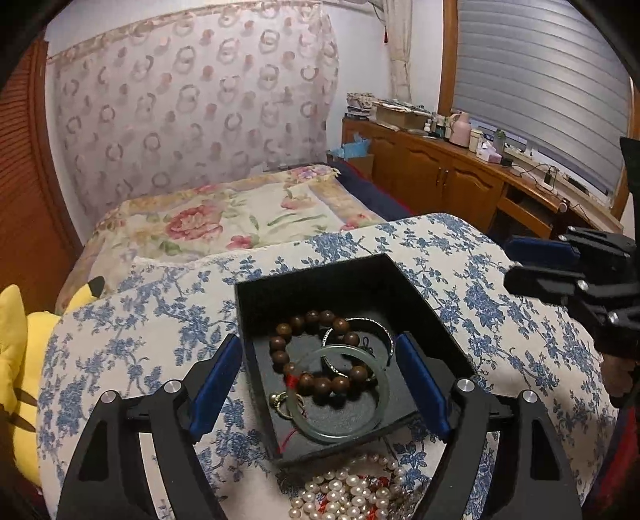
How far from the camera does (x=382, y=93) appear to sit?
1.763 metres

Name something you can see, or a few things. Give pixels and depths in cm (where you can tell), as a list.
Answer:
- black jewelry box (360, 304): 22.6 cm
- pale green jade bangle (340, 400)
- blue-floral cushion (140, 320): 20.7 cm
- pearl necklace (348, 492)
- wooden bead bracelet (316, 352)
- silver bangle (360, 332)

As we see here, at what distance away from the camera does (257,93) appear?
146.9 cm

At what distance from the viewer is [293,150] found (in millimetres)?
1894

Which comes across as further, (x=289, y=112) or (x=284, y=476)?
(x=289, y=112)

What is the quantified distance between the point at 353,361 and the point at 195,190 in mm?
1259

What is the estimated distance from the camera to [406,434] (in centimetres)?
14.3

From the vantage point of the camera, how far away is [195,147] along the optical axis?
4.972 feet

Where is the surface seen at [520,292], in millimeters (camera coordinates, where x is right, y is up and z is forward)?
(112, -11, 104)

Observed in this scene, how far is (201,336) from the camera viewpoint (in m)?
0.203

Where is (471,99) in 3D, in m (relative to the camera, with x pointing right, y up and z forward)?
(1.105, 1.263, 1.204)

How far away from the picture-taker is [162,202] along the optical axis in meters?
1.011

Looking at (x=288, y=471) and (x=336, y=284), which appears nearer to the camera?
(x=288, y=471)

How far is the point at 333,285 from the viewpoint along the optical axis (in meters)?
0.205

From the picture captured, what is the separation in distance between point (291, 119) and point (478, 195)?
151.0 cm

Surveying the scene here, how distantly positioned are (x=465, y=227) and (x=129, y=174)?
2.074 m

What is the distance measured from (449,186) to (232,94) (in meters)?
1.641

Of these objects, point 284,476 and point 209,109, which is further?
point 209,109
